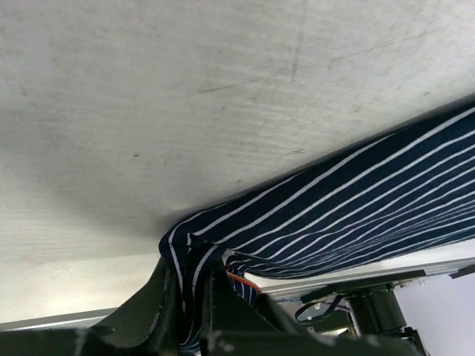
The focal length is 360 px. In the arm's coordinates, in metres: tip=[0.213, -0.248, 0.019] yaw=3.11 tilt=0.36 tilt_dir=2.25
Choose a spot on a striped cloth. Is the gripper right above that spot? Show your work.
Striped cloth: at (414, 189)
Spot straight below the gripper: (193, 241)
Error right in the picture ≈ 0.073 m
Error up in the picture ≈ 0.041 m
Picture right, in the arm's axes = (cos(yaw), sin(yaw)) = (cos(3.11), sin(3.11)) = (-1.000, 0.032)
Picture up, in the arm's axes = (-sin(yaw), cos(yaw)) = (-0.032, -1.000)
Move = error right × picture right + error up × picture up = 0.073 × (-1.000, 0.032) + 0.041 × (-0.032, -1.000) = (-0.074, -0.039) m
Goal = tip + move = (0.213, -0.248) + (-0.074, -0.039) = (0.139, -0.287) m
Length of the move = √((-0.074)² + (-0.039)²) = 0.084 m
Lined up (within 0.02 m)? 0.084 ≥ 0.02, so no
